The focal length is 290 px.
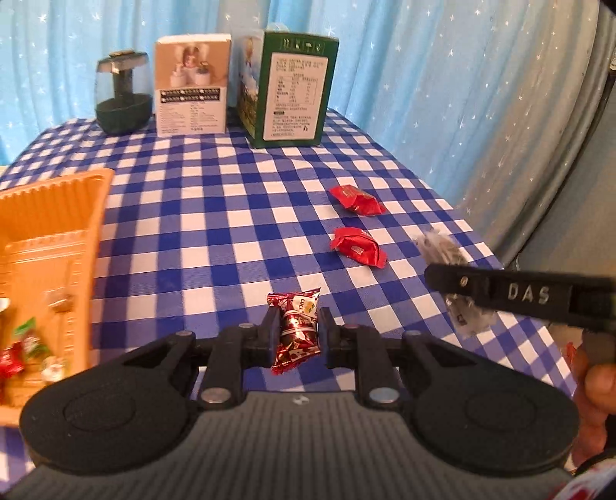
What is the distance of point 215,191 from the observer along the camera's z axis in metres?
0.365

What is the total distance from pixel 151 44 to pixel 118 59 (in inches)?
10.98

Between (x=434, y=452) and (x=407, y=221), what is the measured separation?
38.1 centimetres

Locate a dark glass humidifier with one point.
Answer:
(123,94)

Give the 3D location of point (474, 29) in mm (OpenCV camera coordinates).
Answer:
(505, -623, 545)

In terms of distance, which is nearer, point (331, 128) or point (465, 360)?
point (465, 360)

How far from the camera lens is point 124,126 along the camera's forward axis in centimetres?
45.1

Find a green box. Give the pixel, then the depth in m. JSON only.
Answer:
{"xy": [289, 89], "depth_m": 0.411}

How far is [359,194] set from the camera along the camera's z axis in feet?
1.174

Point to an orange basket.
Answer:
[50,239]

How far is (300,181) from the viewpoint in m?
0.411

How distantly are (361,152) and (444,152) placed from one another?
0.505 m

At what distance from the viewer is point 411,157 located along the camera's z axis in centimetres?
87.2

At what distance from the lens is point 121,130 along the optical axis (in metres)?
0.452

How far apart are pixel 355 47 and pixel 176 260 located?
2.238 feet

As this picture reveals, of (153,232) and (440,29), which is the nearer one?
(153,232)

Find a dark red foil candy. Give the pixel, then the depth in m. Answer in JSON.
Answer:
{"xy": [295, 327], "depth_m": 0.137}

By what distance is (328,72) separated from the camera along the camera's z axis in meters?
0.411

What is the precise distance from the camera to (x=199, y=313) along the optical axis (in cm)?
24.0

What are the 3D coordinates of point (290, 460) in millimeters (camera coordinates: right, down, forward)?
(-2, 40, 42)

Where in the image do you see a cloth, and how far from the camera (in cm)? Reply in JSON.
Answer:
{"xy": [302, 215], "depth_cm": 36.1}

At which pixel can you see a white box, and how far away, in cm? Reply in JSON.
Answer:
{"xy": [191, 89], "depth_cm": 42.8}

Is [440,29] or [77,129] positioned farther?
[440,29]
